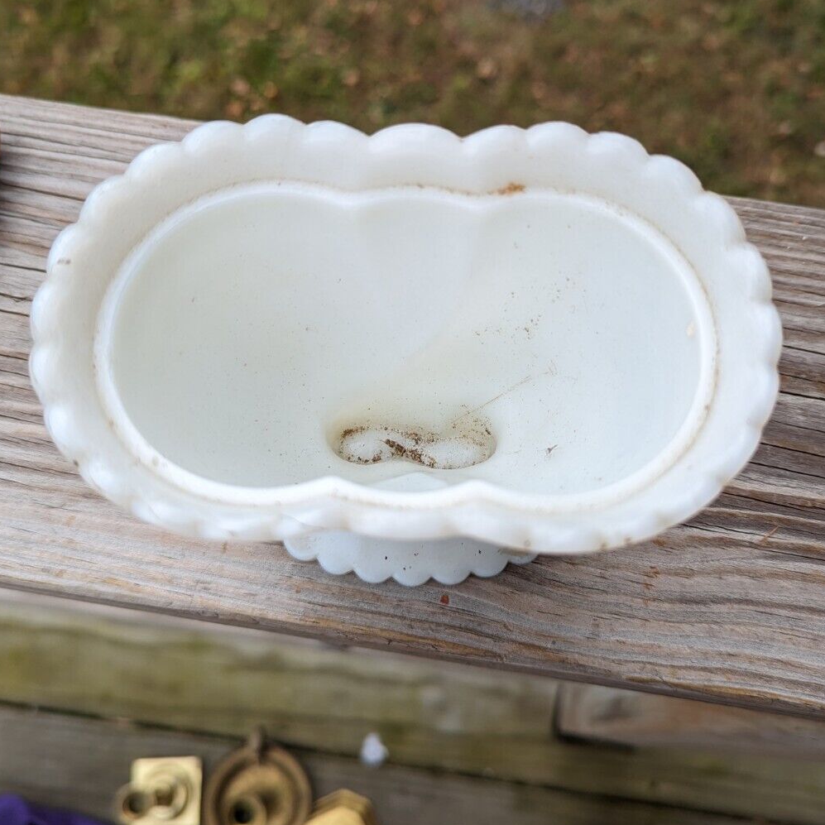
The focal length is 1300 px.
Which lies at the greater depth: the scalloped rim of bowl or the brass hardware piece @ (256, 803)? From the camera's viewpoint, the farther of the scalloped rim of bowl and the brass hardware piece @ (256, 803) is the brass hardware piece.
how long the scalloped rim of bowl is? Give it in centimetres. Measured along its longest side, the scalloped rim of bowl is about 18.6 cm.
